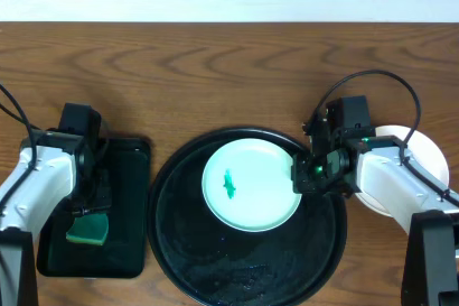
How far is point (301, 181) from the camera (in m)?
0.85
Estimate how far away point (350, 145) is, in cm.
68.2
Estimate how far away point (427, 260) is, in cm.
48.0
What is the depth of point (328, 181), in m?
0.81
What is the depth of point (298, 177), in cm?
84.7
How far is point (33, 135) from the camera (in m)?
0.66
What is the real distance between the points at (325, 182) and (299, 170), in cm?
4.9
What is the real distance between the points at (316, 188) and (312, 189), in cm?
0.6
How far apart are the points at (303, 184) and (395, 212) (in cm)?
26.5
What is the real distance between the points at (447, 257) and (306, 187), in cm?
37.7
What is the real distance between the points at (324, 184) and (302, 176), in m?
0.04
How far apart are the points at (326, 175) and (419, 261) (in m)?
0.33
